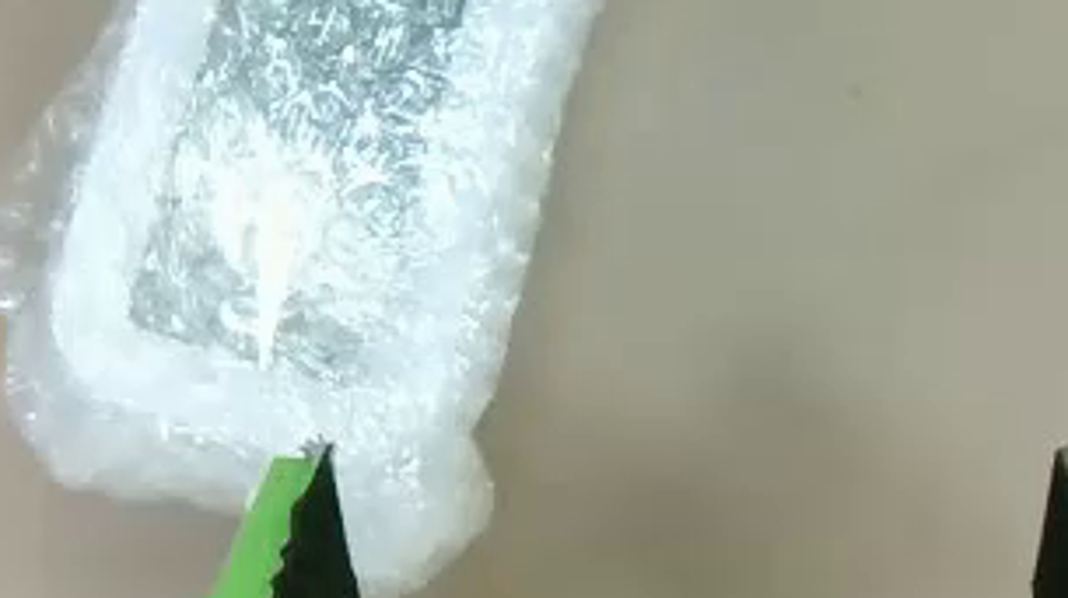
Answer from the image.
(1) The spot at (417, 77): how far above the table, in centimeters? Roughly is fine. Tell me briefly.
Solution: The spot at (417, 77) is 5 centimetres above the table.
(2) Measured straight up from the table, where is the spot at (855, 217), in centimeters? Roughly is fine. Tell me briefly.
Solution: Measured up from the table, the spot at (855, 217) is at 0 centimetres.
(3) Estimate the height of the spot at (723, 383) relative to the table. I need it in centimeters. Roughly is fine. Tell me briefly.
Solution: Relative to the table, the height of the spot at (723, 383) is 0 centimetres.
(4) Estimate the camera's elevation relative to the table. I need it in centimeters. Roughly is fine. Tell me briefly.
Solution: The lens's height over the table is 25 centimetres.
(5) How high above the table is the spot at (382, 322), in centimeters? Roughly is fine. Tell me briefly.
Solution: Measured up from the table, the spot at (382, 322) is at 5 centimetres.
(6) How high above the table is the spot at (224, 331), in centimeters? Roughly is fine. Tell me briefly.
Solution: The spot at (224, 331) is 5 centimetres above the table.
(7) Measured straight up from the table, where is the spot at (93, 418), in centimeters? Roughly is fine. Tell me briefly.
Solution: The spot at (93, 418) is 5 centimetres above the table.
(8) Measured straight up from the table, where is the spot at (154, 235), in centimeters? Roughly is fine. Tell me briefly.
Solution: Measured up from the table, the spot at (154, 235) is at 5 centimetres.
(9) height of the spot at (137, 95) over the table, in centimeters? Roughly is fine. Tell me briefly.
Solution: Relative to the table, the height of the spot at (137, 95) is 5 centimetres.
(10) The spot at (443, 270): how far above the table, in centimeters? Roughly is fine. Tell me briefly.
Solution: The spot at (443, 270) is 5 centimetres above the table.
